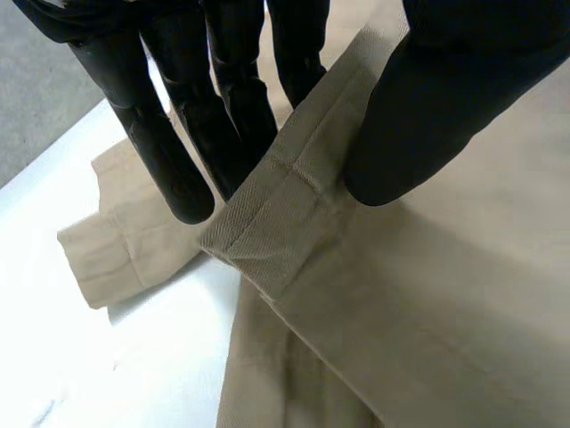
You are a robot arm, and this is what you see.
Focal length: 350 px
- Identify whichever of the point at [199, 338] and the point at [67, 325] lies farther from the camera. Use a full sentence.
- Of the pair the point at [199, 338] and the point at [67, 325], the one farther out is the point at [67, 325].
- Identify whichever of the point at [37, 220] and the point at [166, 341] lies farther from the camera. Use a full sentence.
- Of the pair the point at [37, 220] and the point at [166, 341], the one farther out is the point at [37, 220].
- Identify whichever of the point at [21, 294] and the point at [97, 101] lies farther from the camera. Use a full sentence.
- Of the pair the point at [21, 294] and the point at [97, 101], the one farther out is the point at [97, 101].
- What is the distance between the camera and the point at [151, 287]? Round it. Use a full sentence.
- The camera is separated from the point at [151, 287] by 24cm.
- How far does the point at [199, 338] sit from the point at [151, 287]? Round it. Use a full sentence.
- Going straight from the point at [151, 287] to the point at [199, 338] covers 6cm.
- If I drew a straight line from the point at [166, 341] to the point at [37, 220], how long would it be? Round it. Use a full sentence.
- Measured point to point, the point at [166, 341] and the point at [37, 220] are 31cm apart.
